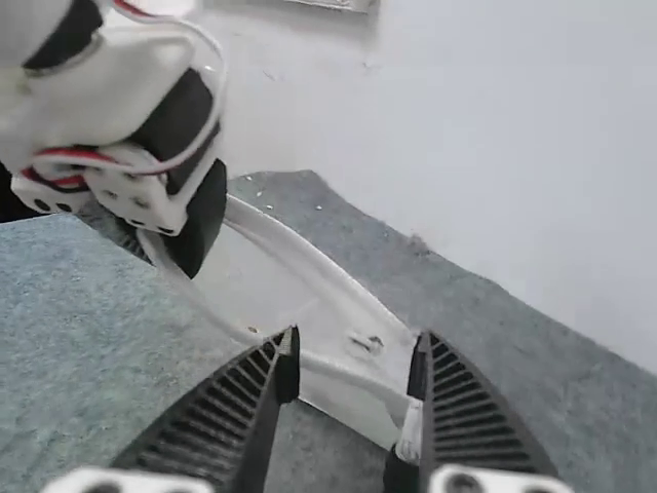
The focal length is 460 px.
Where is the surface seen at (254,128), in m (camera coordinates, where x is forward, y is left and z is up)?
(0.841, 0.152, 0.214)

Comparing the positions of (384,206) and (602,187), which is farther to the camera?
(384,206)

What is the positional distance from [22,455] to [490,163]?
48.0cm

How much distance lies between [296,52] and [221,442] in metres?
0.701

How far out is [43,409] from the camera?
0.322m

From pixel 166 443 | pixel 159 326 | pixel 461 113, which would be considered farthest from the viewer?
pixel 461 113

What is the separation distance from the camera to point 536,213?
483 mm

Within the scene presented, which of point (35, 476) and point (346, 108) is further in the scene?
point (346, 108)

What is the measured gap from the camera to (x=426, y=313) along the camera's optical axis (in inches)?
18.07

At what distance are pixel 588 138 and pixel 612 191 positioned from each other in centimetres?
5.3

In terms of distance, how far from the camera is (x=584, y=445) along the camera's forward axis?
347mm

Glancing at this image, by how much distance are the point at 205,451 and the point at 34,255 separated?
47.7cm

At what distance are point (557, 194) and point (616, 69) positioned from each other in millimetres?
121

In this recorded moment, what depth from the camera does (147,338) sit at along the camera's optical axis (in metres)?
0.387

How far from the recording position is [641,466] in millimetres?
340

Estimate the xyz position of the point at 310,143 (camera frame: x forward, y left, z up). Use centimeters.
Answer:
(72.9, 4.3, 16.3)

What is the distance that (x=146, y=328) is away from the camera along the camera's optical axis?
0.398 metres

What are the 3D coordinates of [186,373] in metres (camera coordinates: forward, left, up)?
(0.358, 0.117, -0.097)

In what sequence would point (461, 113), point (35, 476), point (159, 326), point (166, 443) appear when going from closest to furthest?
point (166, 443) < point (35, 476) < point (159, 326) < point (461, 113)

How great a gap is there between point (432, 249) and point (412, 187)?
8.4 cm

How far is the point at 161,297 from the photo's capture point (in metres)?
0.433

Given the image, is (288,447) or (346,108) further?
(346,108)

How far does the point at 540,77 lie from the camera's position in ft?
1.467
